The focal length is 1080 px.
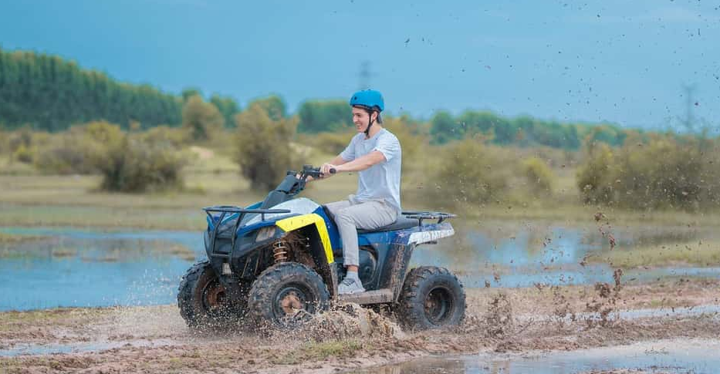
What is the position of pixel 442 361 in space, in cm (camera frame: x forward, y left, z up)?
(966, -74, -156)

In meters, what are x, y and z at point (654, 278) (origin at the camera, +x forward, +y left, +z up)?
(18.06, -4.93, -1.54)

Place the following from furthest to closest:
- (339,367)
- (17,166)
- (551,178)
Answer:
(17,166), (551,178), (339,367)

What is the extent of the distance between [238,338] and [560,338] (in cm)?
325

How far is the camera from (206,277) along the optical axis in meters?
11.0

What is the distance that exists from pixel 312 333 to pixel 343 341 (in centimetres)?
30

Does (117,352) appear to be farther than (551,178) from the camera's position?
No

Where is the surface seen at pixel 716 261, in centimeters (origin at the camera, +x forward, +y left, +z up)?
(2065, -684, -144)

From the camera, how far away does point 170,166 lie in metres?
46.2

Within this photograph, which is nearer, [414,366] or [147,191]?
[414,366]

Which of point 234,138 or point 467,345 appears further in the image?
point 234,138

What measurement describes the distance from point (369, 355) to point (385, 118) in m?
34.7

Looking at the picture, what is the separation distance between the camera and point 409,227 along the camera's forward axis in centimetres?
1123

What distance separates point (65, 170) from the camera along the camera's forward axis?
5896 cm

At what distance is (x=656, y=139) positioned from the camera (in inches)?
1158

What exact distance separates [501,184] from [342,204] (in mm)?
19867

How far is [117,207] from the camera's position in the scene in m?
37.2

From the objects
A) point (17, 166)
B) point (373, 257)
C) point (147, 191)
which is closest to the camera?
point (373, 257)

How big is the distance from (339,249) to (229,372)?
2.36 metres

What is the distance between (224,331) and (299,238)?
4.00 ft

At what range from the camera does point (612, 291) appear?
615 inches

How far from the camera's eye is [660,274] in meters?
19.0

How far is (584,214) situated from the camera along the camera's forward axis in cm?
3144
